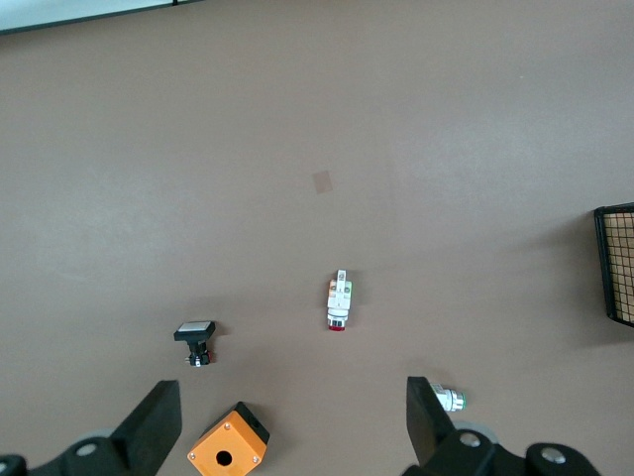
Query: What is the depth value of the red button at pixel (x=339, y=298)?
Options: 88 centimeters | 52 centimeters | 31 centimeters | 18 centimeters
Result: 52 centimeters
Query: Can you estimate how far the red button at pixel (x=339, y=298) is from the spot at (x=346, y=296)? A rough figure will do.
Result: 1 centimeter.
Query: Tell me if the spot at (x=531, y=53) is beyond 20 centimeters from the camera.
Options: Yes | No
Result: Yes
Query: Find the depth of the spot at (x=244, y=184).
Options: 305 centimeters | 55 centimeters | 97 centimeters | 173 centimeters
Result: 55 centimeters
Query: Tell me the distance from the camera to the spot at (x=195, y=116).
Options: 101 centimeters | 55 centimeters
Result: 55 centimeters
